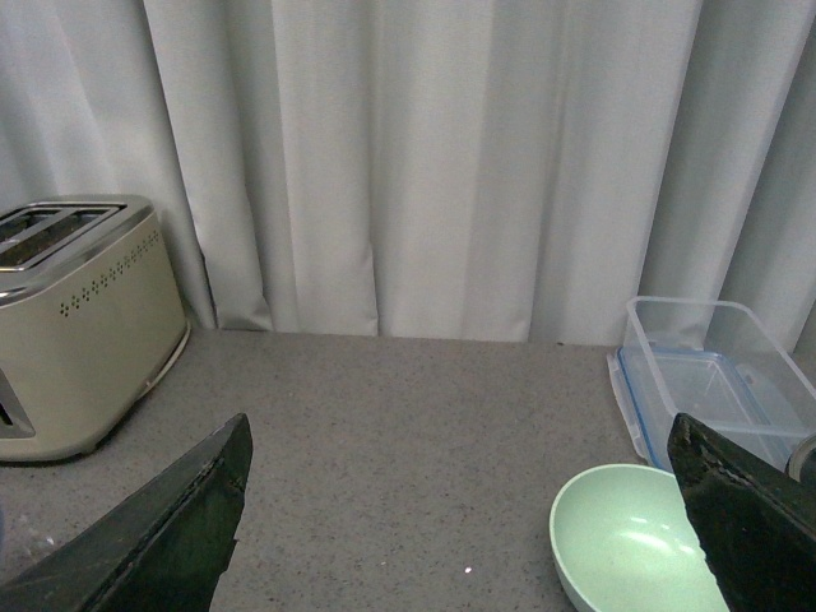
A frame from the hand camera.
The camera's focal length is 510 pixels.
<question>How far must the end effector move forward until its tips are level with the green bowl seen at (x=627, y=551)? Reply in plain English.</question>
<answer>That'd be 16.6 centimeters.</answer>
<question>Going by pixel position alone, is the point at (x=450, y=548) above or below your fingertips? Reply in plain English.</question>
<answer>In the photo, the point at (x=450, y=548) is below the fingertips.</answer>
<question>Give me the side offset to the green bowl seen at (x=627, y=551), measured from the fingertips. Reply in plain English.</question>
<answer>Looks like 15.9 centimeters to the right.</answer>
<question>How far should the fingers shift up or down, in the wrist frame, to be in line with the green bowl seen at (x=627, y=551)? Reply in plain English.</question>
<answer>Move 28.0 centimeters down.</answer>
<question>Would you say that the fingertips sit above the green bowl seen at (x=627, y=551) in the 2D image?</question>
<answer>Yes.</answer>
